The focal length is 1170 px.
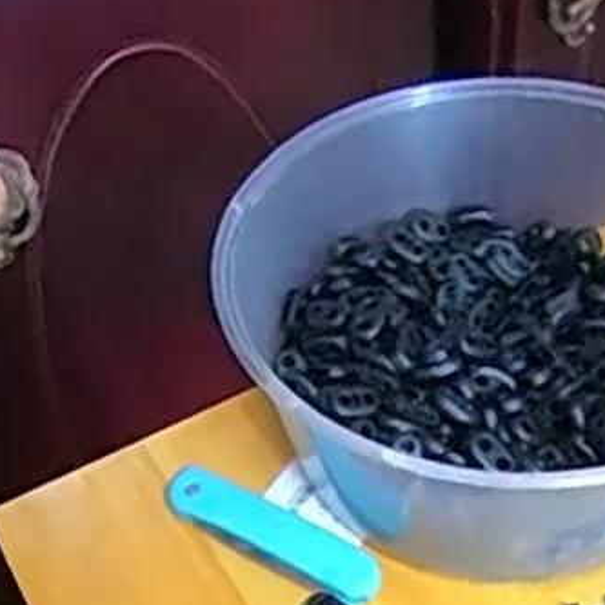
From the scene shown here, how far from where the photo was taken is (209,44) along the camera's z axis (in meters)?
0.62

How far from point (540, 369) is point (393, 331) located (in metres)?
0.06

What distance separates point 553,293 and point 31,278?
0.992 ft

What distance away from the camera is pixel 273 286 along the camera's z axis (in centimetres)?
50.7

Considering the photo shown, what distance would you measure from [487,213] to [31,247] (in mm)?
258

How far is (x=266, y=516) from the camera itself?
480 mm

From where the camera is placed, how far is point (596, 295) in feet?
1.74

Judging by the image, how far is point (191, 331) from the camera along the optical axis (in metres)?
0.76

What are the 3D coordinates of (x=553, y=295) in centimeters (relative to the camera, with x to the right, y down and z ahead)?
(11.6, -0.3, 53.6)

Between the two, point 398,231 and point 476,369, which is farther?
point 398,231

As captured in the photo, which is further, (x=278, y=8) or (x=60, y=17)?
(x=278, y=8)

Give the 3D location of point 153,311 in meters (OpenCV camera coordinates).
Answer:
(-0.093, 0.006, 0.736)

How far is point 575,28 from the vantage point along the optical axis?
68.8 centimetres

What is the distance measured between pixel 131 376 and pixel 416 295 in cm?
29.0

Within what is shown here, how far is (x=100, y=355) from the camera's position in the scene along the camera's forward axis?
0.74 m

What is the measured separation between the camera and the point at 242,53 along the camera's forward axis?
2.089 feet

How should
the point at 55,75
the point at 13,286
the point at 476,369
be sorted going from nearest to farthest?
the point at 476,369 → the point at 55,75 → the point at 13,286

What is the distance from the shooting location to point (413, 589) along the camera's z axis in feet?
1.48

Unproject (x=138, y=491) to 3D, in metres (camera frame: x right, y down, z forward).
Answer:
(-0.070, 0.081, 0.496)

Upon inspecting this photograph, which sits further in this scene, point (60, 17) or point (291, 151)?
point (60, 17)

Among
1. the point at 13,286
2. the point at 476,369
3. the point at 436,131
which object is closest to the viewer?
the point at 476,369

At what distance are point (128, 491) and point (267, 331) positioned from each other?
0.298 feet

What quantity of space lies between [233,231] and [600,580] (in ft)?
0.67
